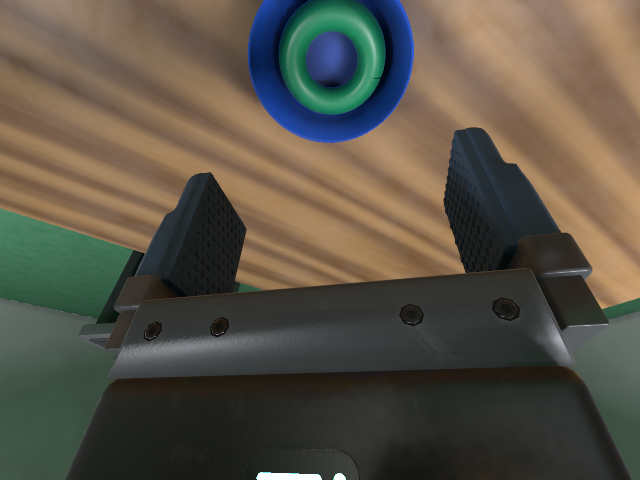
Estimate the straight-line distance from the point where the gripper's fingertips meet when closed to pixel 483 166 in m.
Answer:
0.059

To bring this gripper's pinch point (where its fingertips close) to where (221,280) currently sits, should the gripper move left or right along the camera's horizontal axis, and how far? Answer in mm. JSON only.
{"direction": "left", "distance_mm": 45}

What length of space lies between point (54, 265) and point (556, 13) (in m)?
2.713

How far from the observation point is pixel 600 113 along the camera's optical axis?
238 mm

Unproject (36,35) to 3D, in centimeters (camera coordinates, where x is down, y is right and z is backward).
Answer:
(-14.1, -19.6, -20.6)

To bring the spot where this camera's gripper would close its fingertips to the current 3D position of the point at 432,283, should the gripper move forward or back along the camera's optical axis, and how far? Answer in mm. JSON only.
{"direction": "back", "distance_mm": 65}

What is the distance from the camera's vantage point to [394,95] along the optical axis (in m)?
0.198

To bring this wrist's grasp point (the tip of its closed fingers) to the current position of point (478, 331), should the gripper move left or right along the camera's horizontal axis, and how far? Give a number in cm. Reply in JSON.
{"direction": "right", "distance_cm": 2.5}

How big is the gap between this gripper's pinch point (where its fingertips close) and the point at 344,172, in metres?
0.169

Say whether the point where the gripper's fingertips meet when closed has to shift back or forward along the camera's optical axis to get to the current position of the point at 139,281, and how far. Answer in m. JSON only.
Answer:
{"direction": "back", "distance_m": 0.038}

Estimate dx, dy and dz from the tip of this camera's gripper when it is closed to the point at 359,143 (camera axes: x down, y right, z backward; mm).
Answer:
(-64, 30, -136)

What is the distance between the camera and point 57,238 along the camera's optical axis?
1790mm

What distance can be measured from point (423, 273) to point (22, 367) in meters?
3.250

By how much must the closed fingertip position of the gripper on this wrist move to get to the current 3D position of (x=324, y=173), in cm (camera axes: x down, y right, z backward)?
(-4.3, -0.1, -16.4)

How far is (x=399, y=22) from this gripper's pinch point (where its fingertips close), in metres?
0.115

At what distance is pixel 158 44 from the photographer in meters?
0.208

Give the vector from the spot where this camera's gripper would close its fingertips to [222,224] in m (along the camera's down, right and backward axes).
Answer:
(0.016, -0.047, 0.001)

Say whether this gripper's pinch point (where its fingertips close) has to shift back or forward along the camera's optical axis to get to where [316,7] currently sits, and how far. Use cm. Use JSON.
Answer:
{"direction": "forward", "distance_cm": 4.0}

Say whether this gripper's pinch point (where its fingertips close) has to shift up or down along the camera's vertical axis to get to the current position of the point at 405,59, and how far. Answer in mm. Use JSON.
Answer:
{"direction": "up", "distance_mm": 87}

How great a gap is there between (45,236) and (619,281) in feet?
8.122
